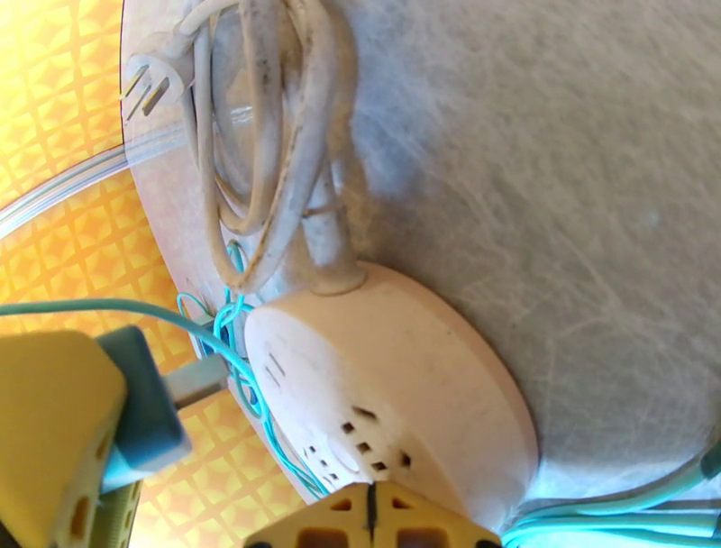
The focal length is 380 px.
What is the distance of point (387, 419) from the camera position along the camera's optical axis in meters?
0.073

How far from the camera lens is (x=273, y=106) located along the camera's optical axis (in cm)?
8.3

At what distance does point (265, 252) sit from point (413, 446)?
0.057 meters

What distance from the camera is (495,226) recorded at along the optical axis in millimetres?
67

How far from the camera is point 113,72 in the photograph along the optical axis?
0.338m

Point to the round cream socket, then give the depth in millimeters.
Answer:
(387, 388), 72 millimeters

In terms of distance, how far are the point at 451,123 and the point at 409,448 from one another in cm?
6.3

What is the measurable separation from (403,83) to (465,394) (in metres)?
0.063

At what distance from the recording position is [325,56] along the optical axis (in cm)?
6.5

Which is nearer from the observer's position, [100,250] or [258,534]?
[258,534]

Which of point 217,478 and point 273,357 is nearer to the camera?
point 273,357

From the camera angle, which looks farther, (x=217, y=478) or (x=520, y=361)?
(x=217, y=478)

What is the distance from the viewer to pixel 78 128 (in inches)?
15.05

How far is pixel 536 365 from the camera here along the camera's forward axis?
74 mm

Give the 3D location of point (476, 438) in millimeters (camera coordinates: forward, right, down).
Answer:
(71, 21, 29)

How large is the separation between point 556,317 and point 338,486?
90 mm

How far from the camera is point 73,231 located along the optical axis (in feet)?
1.505

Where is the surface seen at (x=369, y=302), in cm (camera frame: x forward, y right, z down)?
(8.3, -0.1, 0.2)

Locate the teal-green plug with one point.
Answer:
(135, 397)
